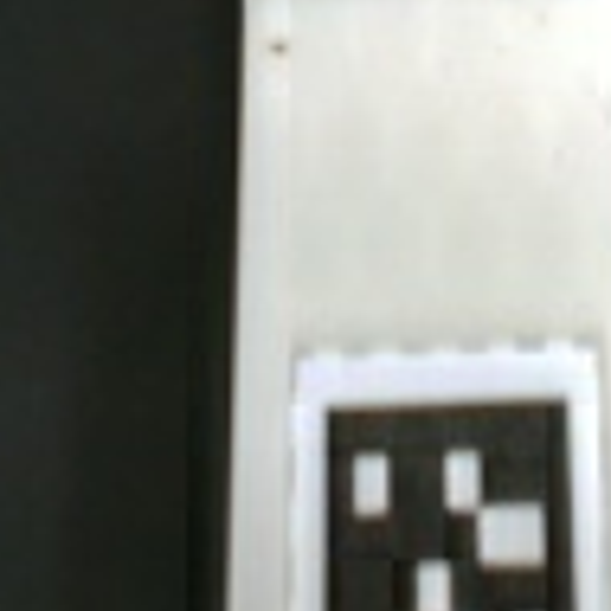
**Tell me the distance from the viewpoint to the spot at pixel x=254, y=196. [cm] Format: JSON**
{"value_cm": 8.9}

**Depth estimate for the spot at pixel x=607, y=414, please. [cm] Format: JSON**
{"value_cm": 8.1}

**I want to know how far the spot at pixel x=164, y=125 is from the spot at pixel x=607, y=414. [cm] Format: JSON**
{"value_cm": 6.6}

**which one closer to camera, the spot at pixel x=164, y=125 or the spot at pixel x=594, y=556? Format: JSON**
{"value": "spot at pixel x=594, y=556"}

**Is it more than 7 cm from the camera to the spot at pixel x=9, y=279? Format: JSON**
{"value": true}

